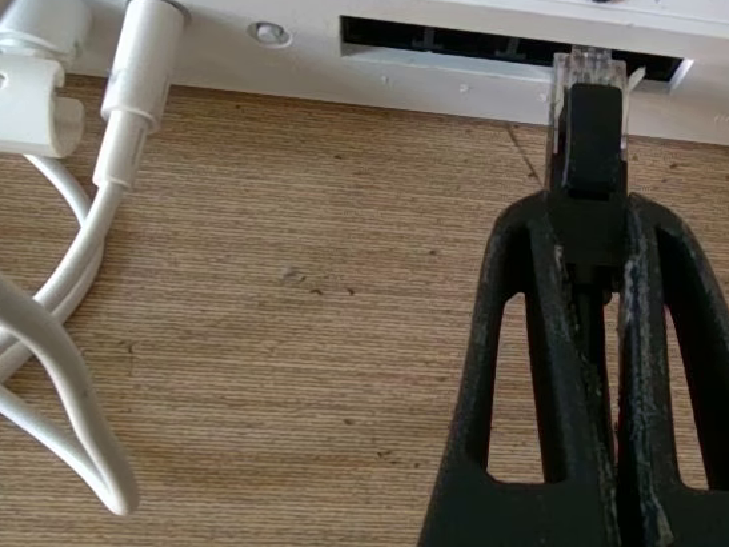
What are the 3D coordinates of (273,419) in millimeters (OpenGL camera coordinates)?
(-13, -23, -142)

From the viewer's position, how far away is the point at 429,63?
0.15 metres

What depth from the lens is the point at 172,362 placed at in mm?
145

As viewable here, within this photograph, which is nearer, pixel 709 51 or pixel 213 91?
pixel 709 51

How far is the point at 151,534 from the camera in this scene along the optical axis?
0.14 meters

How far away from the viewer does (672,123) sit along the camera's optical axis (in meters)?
0.15

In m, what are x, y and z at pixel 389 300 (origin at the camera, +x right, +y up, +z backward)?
(0.005, -0.005, -0.148)

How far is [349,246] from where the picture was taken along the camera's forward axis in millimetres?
152

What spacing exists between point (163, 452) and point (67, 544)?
0.02 metres

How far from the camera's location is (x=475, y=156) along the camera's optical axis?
15.8 cm

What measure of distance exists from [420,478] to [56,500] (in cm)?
5.4

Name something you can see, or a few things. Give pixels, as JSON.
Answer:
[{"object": "ethernet cable", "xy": [588, 136]}]

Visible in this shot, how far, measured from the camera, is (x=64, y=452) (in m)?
0.14

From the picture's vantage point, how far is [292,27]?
0.462 ft

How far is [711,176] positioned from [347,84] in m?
0.07

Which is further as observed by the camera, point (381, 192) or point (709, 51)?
point (381, 192)

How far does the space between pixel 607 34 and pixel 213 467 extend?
90mm
